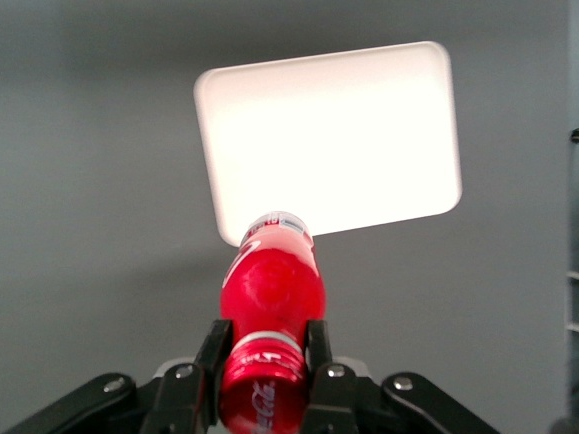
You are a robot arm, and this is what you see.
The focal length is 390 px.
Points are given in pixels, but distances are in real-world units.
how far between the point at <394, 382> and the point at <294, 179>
Just about 0.502 metres.
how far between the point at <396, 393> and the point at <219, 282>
Just about 0.533 metres.
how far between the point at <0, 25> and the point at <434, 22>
Just about 0.622 metres.
